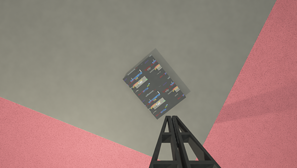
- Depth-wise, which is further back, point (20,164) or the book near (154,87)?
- The farther one is point (20,164).
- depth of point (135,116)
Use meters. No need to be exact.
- Approximately 0.42 meters.
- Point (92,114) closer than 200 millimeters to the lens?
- No.
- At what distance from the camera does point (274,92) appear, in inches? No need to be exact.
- 43 inches.
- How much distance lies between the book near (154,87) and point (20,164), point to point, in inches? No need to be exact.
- Best guess: 72 inches.
